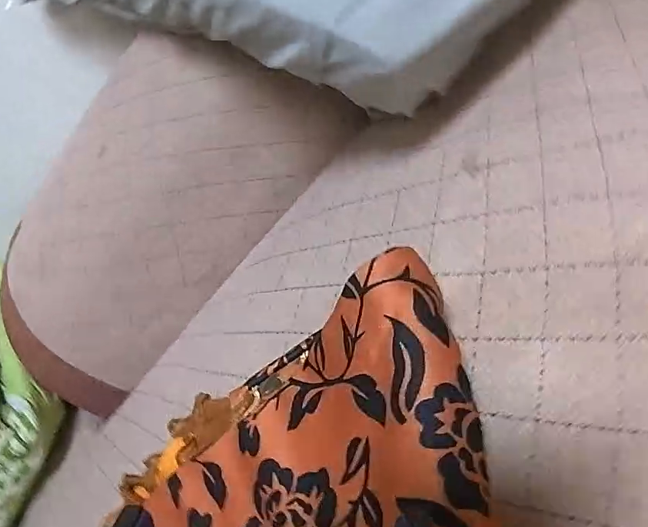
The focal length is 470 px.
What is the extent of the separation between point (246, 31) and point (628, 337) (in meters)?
0.260

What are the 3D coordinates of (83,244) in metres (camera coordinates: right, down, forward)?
(-0.224, -0.028, 0.410)

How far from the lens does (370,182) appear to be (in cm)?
33.2

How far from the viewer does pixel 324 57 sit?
0.825ft

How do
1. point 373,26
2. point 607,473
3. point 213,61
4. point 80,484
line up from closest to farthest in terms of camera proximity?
1. point 607,473
2. point 373,26
3. point 213,61
4. point 80,484

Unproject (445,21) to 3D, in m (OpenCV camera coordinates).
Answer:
(0.064, -0.129, 0.219)

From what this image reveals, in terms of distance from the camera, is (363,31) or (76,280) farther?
(76,280)

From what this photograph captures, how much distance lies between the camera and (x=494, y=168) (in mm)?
242

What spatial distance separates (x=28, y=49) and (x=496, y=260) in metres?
0.640

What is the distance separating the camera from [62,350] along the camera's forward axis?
446 mm

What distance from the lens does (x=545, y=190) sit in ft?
0.685

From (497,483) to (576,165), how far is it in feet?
0.484

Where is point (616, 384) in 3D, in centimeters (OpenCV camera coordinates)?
(10.5, 3.5, 14.2)

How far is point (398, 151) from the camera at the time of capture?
32.3 cm

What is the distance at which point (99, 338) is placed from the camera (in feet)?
1.438

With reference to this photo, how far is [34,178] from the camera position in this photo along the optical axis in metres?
0.613

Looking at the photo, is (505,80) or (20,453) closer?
(505,80)

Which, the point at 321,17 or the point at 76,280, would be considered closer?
the point at 321,17

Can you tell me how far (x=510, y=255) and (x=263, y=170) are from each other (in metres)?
0.229

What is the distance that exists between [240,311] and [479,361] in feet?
0.754

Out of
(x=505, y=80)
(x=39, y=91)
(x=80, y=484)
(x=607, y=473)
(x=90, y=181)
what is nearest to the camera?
(x=607, y=473)

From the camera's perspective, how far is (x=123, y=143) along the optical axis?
1.258 feet

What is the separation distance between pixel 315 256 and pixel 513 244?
158 millimetres
